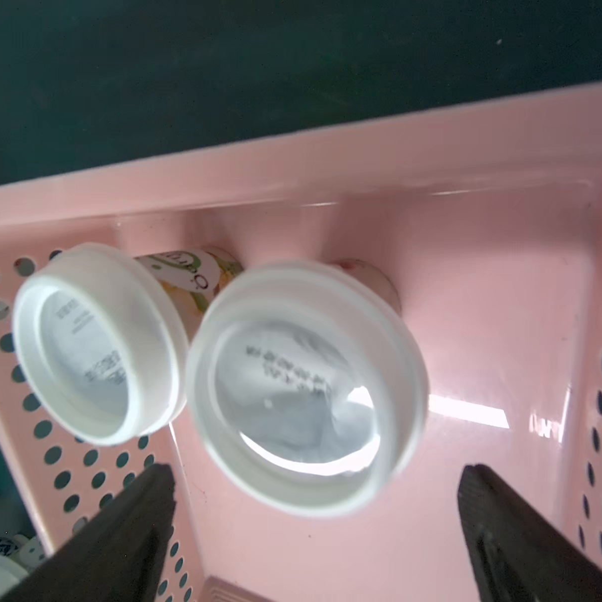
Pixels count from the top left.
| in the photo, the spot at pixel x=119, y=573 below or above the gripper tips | below |
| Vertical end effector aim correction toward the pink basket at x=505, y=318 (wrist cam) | up |
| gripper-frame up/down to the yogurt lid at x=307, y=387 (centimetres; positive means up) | 2.3 |
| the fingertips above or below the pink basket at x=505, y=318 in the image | below |
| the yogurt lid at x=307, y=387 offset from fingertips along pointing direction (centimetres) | 1.2 |
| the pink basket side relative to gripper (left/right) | right |
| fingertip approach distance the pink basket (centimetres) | 5.9 |
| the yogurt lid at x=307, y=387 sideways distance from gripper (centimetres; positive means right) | -0.1 |
